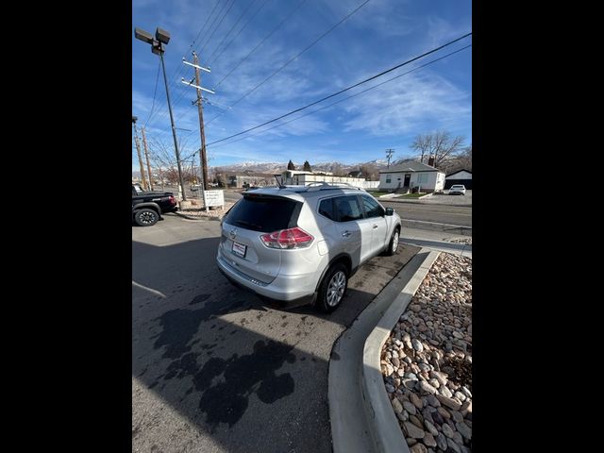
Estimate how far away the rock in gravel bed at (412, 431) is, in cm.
171.9
